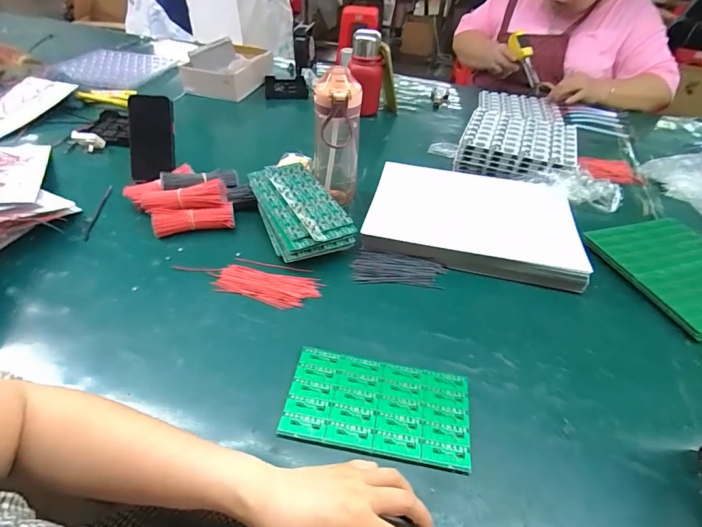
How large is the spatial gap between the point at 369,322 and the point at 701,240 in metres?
0.562

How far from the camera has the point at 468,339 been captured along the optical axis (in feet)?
1.643

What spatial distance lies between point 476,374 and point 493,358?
0.037 m

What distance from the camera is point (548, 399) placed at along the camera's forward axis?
0.447 metres

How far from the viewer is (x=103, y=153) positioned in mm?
799

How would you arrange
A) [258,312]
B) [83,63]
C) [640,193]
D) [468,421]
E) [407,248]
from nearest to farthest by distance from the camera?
1. [468,421]
2. [258,312]
3. [407,248]
4. [640,193]
5. [83,63]

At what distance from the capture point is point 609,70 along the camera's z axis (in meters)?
1.112

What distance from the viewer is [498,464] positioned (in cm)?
39.0

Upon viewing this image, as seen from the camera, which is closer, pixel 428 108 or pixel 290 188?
pixel 290 188

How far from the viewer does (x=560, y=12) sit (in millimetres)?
1099

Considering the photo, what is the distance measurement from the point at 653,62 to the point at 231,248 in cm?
122.3

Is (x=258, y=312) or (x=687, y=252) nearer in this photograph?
(x=258, y=312)

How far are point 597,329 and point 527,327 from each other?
0.094 m

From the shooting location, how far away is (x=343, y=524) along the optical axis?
29.7 cm

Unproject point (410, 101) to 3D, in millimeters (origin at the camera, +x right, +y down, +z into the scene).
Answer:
(160, -435, 1069)

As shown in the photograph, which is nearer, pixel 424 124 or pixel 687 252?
pixel 687 252

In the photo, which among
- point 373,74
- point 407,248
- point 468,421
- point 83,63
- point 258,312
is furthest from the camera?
point 83,63

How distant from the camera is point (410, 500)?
1.058ft

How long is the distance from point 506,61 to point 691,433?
39.77 inches

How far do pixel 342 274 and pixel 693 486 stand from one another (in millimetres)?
438

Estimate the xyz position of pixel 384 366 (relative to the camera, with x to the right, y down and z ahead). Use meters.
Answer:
(0.038, 0.119, 0.459)

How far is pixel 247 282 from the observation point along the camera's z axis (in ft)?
1.800

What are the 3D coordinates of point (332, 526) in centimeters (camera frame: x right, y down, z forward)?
(-1.4, 19.6, 29.7)
